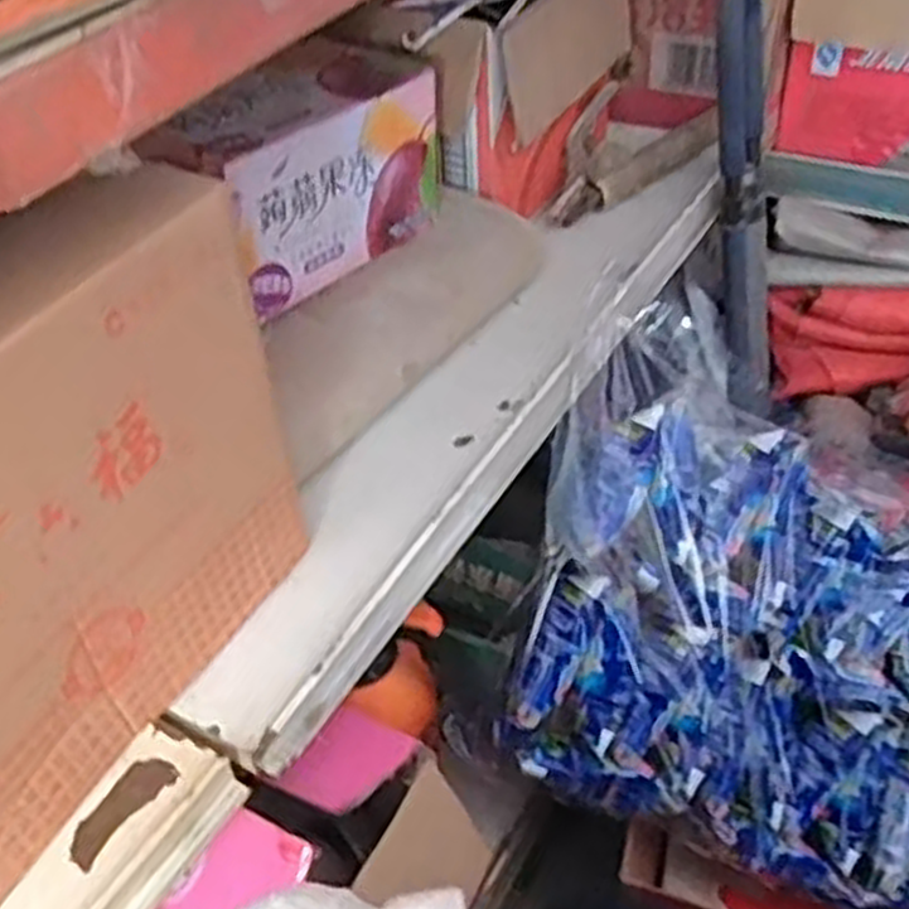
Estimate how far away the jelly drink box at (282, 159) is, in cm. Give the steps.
Edge pixels: (427, 65), (261, 322)
Real size ≈ 26.0 cm
Size in the image = √((427 − 261)² + (322 − 65)²) = 306 px
Focal length ≈ 990 px
Distance from the camera = focal length × real size ÷ size in the image = 990 × 26.0 ÷ 306 = 84.1 cm
